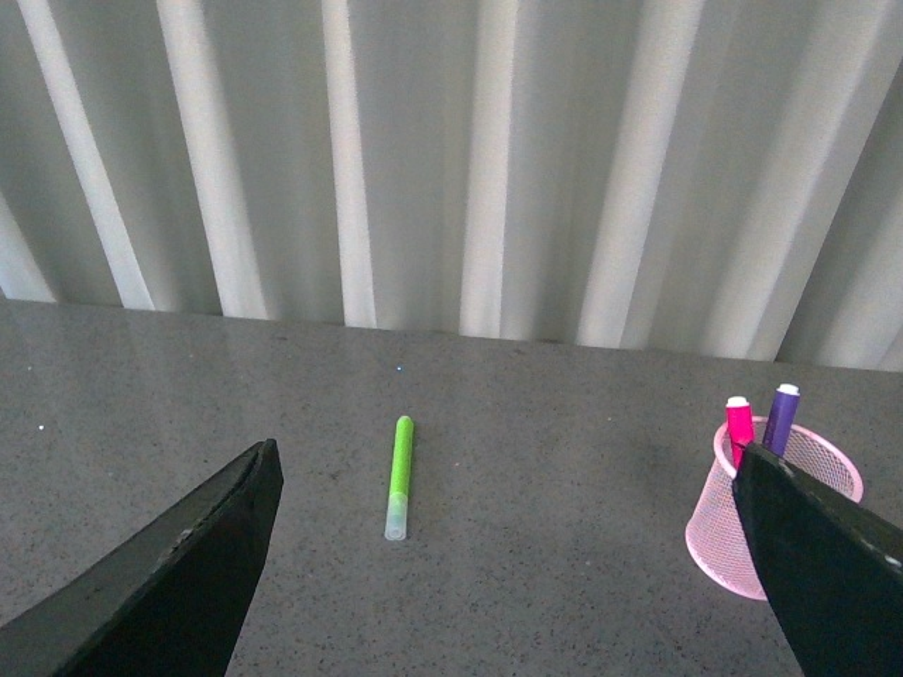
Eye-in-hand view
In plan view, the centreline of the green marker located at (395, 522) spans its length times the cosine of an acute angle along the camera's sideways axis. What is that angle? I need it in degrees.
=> 90°
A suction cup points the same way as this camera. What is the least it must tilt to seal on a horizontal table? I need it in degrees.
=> 60°
